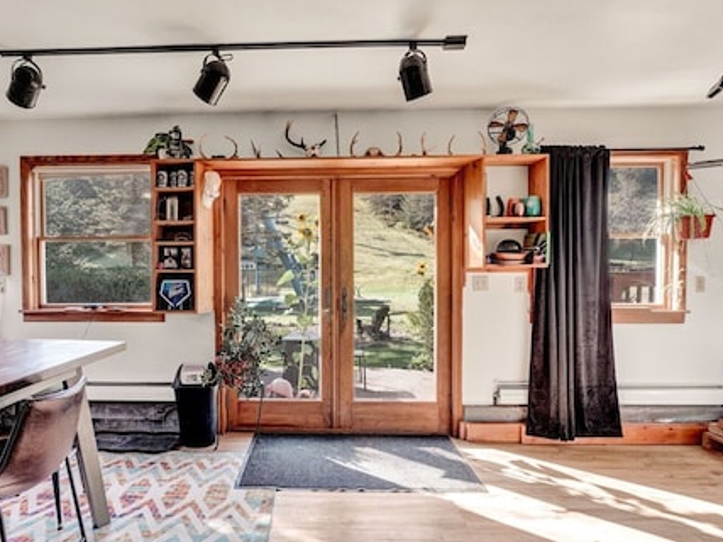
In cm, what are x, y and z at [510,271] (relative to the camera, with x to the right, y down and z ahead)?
(106, 1, 367)

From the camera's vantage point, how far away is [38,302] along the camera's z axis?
3454 mm

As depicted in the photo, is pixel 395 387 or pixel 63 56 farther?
pixel 395 387

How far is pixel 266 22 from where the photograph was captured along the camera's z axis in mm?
2241

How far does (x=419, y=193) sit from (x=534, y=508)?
2.21 m

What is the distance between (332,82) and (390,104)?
1.96 ft

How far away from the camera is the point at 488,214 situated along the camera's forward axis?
3.61m

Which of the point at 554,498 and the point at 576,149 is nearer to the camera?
the point at 554,498

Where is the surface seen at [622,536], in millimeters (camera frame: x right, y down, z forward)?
(1247, 1291, 2496)

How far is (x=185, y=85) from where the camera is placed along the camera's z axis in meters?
2.94

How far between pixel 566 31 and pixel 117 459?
3.65 m

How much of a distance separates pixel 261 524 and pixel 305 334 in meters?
1.55

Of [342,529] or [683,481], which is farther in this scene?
[683,481]

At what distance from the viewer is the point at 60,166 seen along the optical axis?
3.45 m

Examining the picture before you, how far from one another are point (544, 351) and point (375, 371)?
1.23 metres

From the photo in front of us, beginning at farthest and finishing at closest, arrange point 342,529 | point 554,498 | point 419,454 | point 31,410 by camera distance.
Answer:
point 419,454 → point 554,498 → point 342,529 → point 31,410

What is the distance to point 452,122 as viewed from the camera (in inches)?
145

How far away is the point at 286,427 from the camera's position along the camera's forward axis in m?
3.67

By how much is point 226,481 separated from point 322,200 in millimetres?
2078

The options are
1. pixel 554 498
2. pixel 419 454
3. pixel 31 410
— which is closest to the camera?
pixel 31 410

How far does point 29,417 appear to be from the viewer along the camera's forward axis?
4.58ft

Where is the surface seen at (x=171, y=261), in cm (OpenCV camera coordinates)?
(-136, -7, 326)

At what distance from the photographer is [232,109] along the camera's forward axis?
11.3 feet
